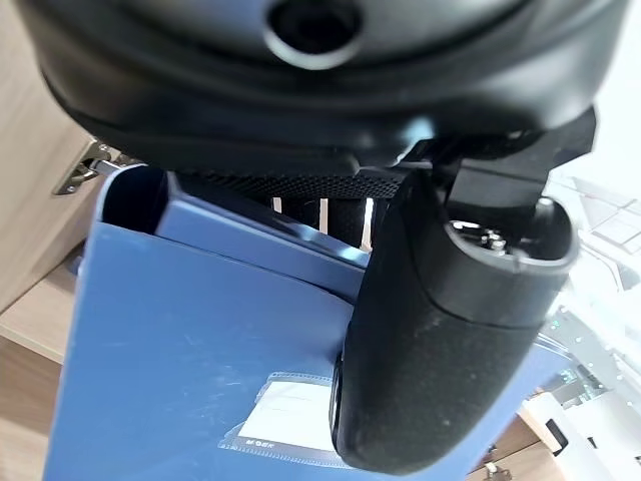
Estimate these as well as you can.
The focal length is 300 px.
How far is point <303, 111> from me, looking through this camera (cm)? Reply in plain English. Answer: Point <303, 111> is at a depth of 4.7 cm.
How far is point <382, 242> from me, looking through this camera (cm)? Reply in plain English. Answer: Point <382, 242> is at a depth of 6.9 cm.
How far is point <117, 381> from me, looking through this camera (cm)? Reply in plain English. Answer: Point <117, 381> is at a depth of 10.1 cm.
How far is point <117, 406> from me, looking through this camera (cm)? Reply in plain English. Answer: Point <117, 406> is at a depth of 10.8 cm.
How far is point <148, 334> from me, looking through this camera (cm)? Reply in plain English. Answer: Point <148, 334> is at a depth of 9.2 cm.
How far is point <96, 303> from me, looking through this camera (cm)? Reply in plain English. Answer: Point <96, 303> is at a depth of 8.5 cm.
